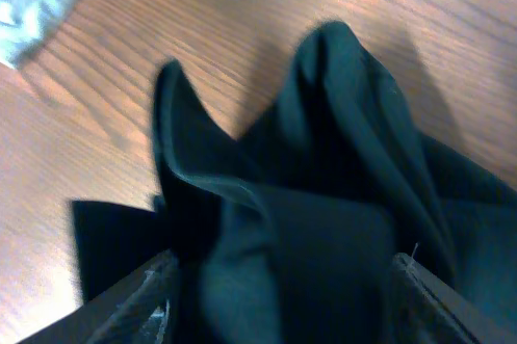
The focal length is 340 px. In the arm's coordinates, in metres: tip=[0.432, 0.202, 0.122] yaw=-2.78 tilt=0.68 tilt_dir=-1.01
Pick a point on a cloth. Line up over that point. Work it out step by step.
Cloth: at (14, 4)
Going straight down, the gripper lands at: (316, 255)
Gap right in the picture ~ -0.252 m
Gap up in the picture ~ 0.201 m
Picture right, in the arm's axes = (cos(yaw), sin(yaw)) = (cos(-2.78), sin(-2.78)) = (-0.935, -0.354)
Picture up, in the arm's axes = (-sin(yaw), cos(yaw)) = (0.354, -0.935)
Move = gap right * picture right + gap up * picture up = -0.252 * (-0.935, -0.354) + 0.201 * (0.354, -0.935) = (0.307, -0.099) m
New position = tip + move = (0.432, 0.202) + (0.307, -0.099) = (0.739, 0.103) m
Length of the move = sqrt(0.307**2 + (-0.099)**2) = 0.323 m
Lined up before moving (within 0.02 m)? 0.323 >= 0.02, so no
